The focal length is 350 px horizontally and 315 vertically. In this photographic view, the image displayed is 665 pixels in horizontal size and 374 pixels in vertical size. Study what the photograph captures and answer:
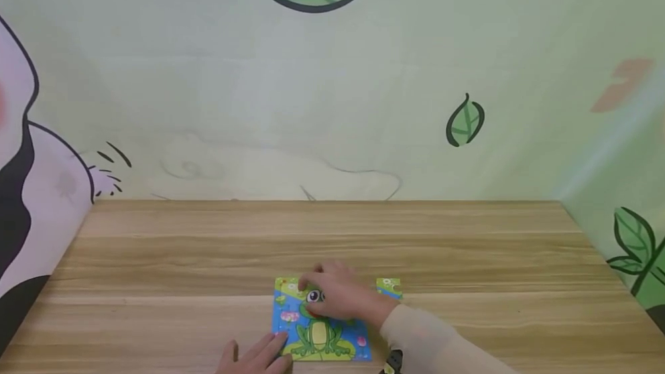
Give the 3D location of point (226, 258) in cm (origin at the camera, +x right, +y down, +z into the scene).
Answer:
(-19.4, 14.4, 61.8)

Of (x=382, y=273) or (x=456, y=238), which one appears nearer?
(x=382, y=273)

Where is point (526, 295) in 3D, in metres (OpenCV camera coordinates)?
(0.331, 0.207, 0.616)

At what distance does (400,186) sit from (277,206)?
0.258 metres

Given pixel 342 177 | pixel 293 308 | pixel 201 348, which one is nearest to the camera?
pixel 201 348

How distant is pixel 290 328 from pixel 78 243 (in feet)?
1.459

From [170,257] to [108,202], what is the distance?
0.225m

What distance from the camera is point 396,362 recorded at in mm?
418

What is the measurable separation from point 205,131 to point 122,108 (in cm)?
13.0

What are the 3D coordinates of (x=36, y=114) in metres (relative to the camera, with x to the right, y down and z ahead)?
(-0.470, -0.128, 0.524)

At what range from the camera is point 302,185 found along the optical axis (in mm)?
710

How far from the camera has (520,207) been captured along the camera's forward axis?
30.49 inches

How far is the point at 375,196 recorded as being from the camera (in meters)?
0.748

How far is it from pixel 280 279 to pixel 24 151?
456mm

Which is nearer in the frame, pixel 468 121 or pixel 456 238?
pixel 468 121

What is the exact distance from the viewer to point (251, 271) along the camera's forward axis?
1.980 feet

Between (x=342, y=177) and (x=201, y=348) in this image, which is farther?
(x=342, y=177)

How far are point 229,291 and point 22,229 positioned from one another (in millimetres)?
324

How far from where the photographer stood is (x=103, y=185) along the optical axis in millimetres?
676

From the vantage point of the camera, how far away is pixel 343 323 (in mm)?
539

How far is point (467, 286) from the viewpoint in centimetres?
62.3

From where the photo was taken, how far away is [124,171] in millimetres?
648

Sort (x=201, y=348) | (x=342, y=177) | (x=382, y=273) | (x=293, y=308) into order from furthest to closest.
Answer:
(x=342, y=177)
(x=382, y=273)
(x=293, y=308)
(x=201, y=348)
